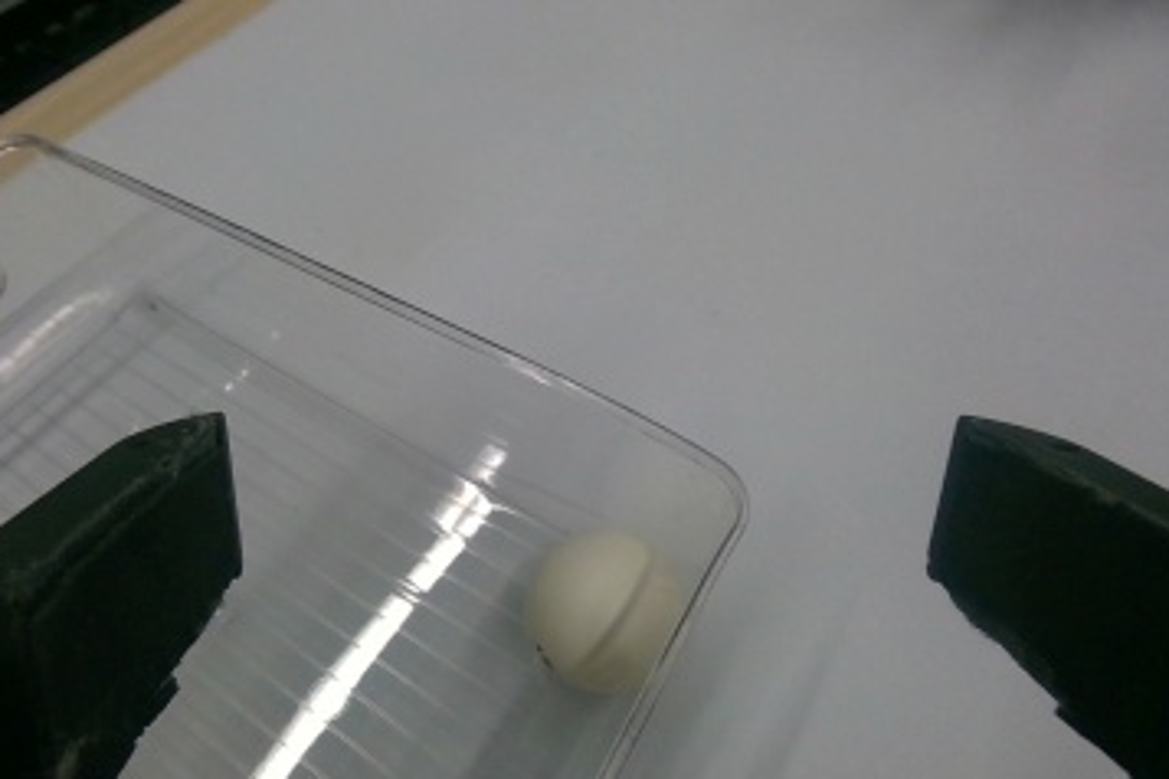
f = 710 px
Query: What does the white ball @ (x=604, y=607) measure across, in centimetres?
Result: around 3.5 cm
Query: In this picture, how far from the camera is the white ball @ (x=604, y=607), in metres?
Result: around 0.170 m
